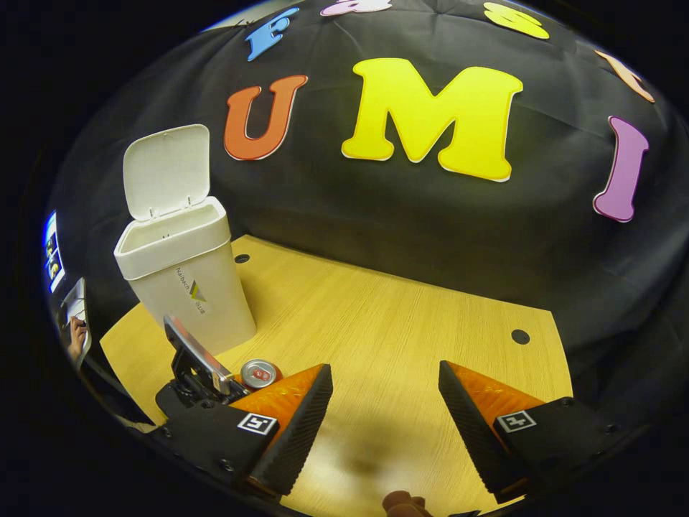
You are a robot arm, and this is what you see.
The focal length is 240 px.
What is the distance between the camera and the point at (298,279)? 24.8 inches
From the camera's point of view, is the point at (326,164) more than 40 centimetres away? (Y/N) Y
